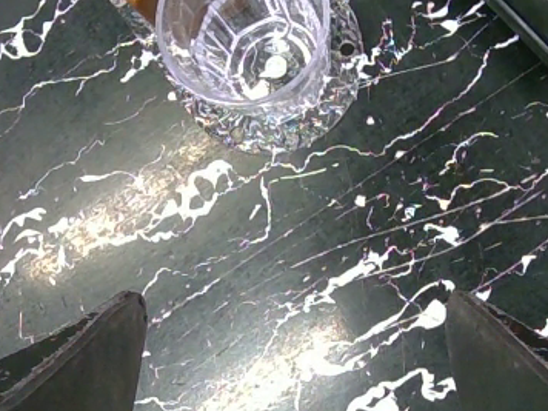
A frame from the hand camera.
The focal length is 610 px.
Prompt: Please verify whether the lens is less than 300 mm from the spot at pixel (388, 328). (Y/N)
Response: N

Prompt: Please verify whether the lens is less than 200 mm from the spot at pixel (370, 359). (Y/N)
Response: N

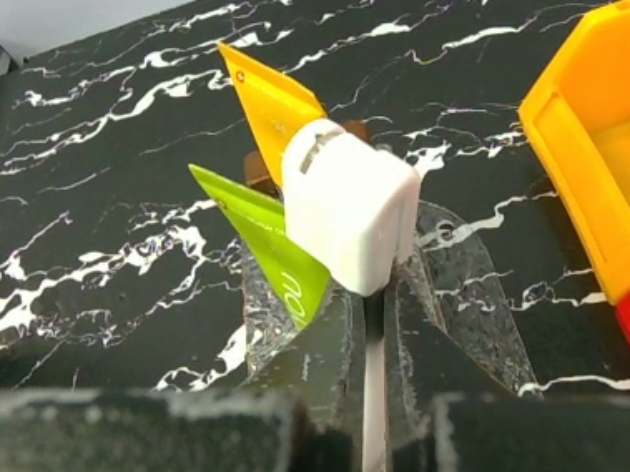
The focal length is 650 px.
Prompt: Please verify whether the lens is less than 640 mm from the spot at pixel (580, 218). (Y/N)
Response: Y

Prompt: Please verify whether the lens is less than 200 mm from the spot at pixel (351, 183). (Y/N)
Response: Y

